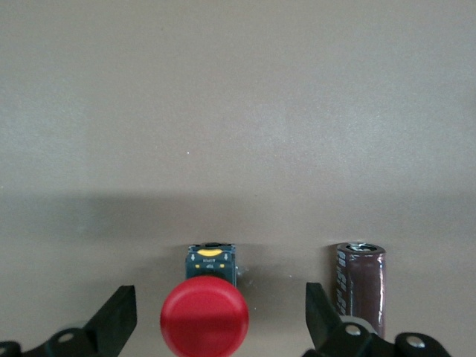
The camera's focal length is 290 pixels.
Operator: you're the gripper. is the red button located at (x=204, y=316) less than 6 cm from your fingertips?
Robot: Yes
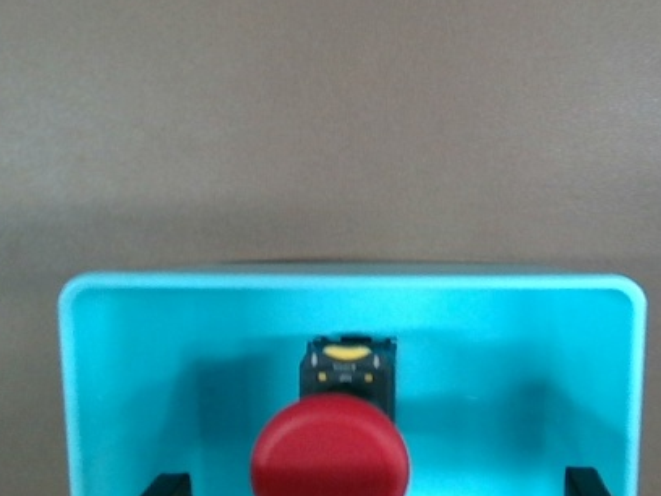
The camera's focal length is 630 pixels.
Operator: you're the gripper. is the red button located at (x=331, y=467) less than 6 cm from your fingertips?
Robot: Yes
